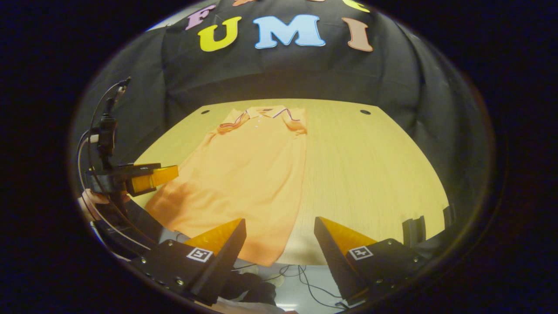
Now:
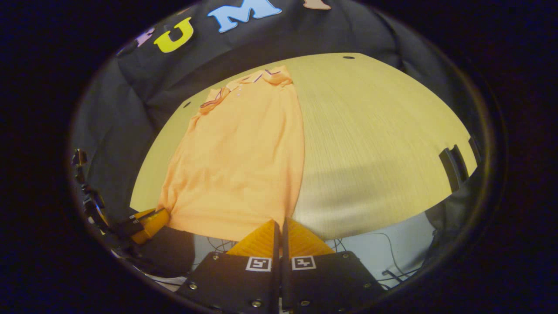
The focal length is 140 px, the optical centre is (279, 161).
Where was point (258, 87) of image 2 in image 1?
[276, 126]
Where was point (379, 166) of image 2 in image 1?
[348, 226]
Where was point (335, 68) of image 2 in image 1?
[348, 123]
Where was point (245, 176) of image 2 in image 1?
[245, 209]
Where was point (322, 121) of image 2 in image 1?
[318, 180]
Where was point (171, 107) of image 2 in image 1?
[188, 107]
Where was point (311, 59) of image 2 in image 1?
[331, 105]
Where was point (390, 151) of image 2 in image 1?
[363, 215]
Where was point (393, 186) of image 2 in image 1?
hidden
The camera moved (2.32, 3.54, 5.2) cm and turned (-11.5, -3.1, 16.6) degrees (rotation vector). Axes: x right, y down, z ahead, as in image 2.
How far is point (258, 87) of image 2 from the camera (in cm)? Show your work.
Match in image 1: (276, 126)
Lens distortion: too large to triangulate
Depth by eye ≈ 35.2 cm
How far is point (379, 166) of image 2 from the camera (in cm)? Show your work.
Match in image 1: (348, 226)
Lens distortion: too large to triangulate
Depth by eye ≈ 13.8 cm
